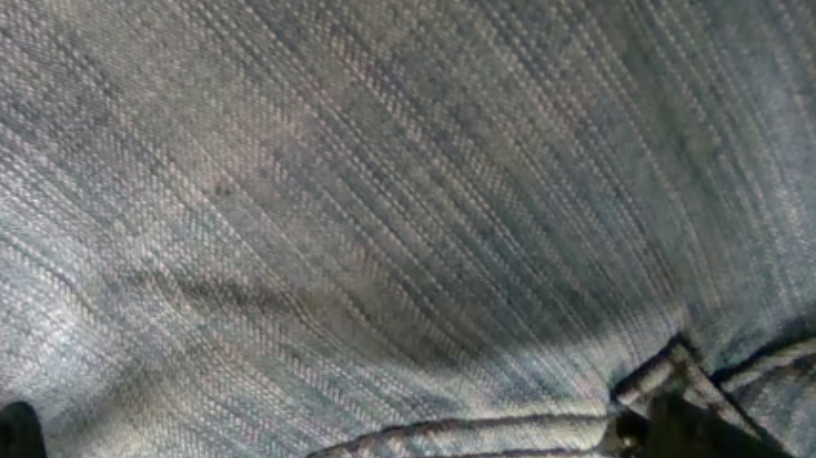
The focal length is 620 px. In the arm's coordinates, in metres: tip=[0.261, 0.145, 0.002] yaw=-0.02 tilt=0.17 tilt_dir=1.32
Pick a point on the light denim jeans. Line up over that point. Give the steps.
Light denim jeans: at (322, 173)
Where the gripper would land: (344, 383)
Gap right in the image ≈ -0.004 m
Gap up in the image ≈ 0.038 m
Image right, in the arm's axes = (cos(yaw), sin(yaw)) = (cos(-0.02), sin(-0.02)) = (1.000, -0.020)
Image up, in the arm's axes = (-sin(yaw), cos(yaw)) = (0.020, 1.000)
Move = gap right · image right + gap up · image up = -0.004 · (1.000, -0.020) + 0.038 · (0.020, 1.000) = (-0.003, 0.038) m
New position = tip + move = (0.261, 0.145) + (-0.003, 0.038) = (0.258, 0.183) m
Distance to move = √((-0.003)² + 0.038²) = 0.038 m
Lined up already (within 0.02 m)? 0.038 ≥ 0.02, so no
